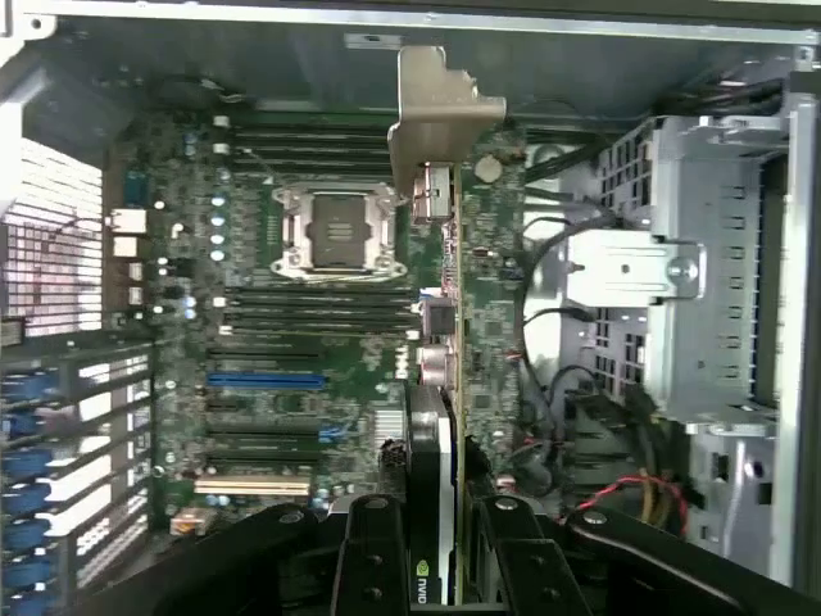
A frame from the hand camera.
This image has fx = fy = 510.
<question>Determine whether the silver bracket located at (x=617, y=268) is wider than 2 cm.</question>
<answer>yes</answer>
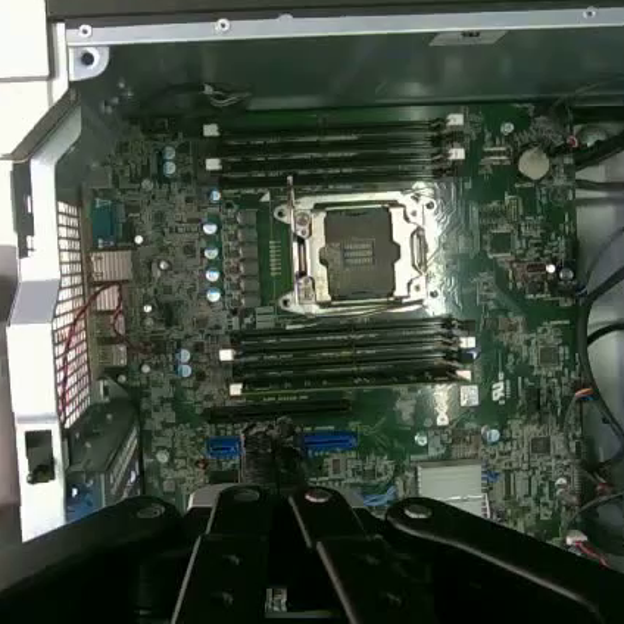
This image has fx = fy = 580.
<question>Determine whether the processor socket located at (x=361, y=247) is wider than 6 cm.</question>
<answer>yes</answer>
